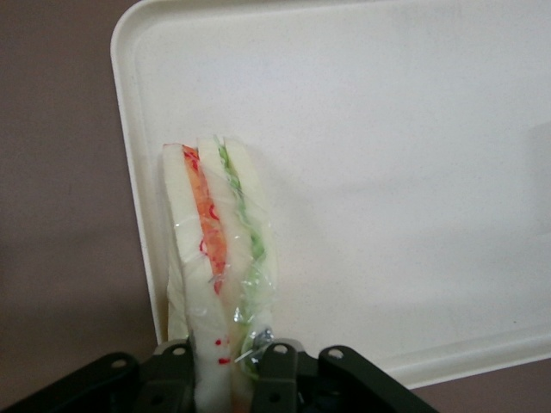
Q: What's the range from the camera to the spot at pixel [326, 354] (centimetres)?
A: approx. 11.0 centimetres
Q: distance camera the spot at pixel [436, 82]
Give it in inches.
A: approx. 8.9 inches
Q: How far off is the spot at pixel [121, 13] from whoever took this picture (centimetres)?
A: approx. 21.0 centimetres
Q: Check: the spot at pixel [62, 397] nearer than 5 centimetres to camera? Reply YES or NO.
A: NO
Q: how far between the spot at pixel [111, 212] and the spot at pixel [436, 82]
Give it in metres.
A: approx. 0.230 metres
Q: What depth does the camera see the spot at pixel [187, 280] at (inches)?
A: approx. 5.0 inches
